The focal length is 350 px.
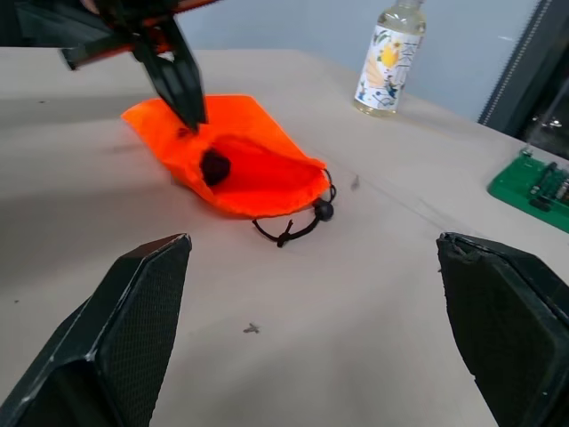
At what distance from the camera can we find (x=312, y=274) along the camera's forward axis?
23.9 cm

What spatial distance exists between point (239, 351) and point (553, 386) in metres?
0.148

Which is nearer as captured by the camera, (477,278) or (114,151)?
(477,278)

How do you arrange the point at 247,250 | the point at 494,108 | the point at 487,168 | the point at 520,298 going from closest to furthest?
the point at 520,298 → the point at 247,250 → the point at 487,168 → the point at 494,108

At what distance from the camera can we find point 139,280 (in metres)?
0.069

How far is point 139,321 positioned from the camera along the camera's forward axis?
67mm

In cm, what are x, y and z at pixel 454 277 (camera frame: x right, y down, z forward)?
(4.4, 1.7, 8.8)

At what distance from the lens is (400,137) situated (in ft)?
1.582

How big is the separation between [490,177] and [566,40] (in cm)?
49.1

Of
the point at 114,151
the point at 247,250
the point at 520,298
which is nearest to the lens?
the point at 520,298

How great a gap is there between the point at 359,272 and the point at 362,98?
1.202ft

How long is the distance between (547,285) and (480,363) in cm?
2.3

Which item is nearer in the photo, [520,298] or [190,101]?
[520,298]

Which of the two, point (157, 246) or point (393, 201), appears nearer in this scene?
point (157, 246)

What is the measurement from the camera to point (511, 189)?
38.7cm

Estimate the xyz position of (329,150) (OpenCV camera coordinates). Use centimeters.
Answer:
(5.8, -7.2, 40.6)

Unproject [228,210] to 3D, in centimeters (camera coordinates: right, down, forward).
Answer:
(-3.9, -0.2, 26.9)

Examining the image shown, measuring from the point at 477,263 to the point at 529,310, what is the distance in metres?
0.017

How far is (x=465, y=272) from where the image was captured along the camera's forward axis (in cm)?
8.3

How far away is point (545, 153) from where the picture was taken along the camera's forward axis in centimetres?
46.5

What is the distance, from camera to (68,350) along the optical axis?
5.6 cm

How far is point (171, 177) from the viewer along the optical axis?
0.301 meters

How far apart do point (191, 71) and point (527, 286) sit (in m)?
0.256
